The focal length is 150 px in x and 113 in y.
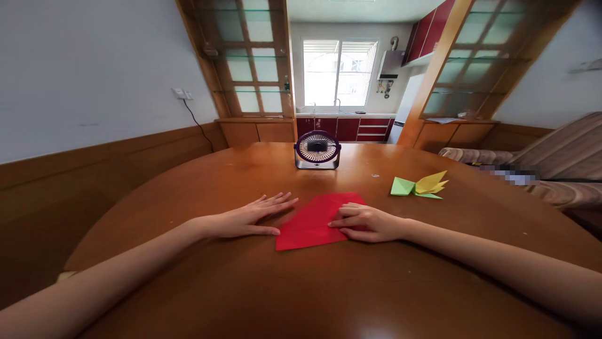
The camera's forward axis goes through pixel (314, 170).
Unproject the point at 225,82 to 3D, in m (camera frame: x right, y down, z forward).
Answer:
(-0.979, -1.284, 1.652)

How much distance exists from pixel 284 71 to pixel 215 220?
196.6 cm

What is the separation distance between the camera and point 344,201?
14.41 inches

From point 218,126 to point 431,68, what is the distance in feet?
7.628

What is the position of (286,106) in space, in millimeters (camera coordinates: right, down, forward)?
(-329, -986, 1743)

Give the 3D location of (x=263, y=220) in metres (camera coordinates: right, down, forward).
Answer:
(-0.110, 0.142, 0.318)

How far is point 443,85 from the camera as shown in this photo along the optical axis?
159.0 centimetres

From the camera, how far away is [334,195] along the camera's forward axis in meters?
0.390

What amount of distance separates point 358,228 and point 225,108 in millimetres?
2159

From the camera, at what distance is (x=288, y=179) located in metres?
0.488

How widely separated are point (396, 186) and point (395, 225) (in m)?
0.214

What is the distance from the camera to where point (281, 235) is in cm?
27.5

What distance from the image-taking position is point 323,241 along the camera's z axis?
0.266m

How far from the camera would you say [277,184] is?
458mm

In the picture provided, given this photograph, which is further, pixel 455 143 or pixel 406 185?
pixel 455 143

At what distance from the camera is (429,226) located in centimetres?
25.3

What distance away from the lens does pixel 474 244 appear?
0.219 meters

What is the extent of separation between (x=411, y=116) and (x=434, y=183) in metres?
1.979

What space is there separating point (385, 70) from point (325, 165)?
3.725 meters
